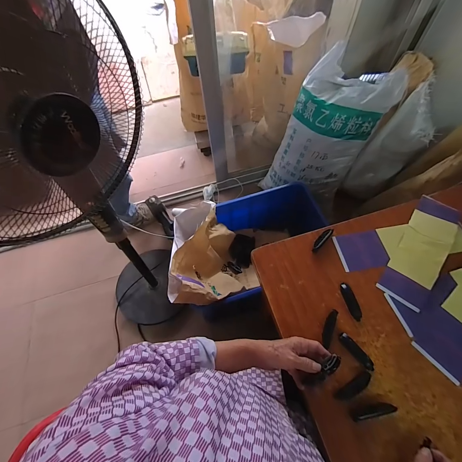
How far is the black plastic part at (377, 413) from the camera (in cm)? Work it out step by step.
Edges: (350, 416), (396, 406)
Actual span ≈ 8.3 cm
Apparent span = √((396 - 350)² + (416 - 406)²) = 47 px
Focal length ≈ 240 px
Depth = focal length · actual span / apparent span = 240 · 8.3 / 47 = 42.4 cm
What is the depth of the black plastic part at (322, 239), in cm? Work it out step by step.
Edges: (332, 228), (312, 251)
Actual span ≈ 7.6 cm
Apparent span = √((332 - 312)² + (251 - 228)²) = 30 px
Depth = focal length · actual span / apparent span = 240 · 7.6 / 30 = 60.8 cm
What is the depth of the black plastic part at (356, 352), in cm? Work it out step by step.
Edges: (339, 334), (374, 370)
Actual span ≈ 9.9 cm
Apparent span = √((374 - 339)² + (370 - 334)²) = 50 px
Depth = focal length · actual span / apparent span = 240 · 9.9 / 50 = 47.5 cm
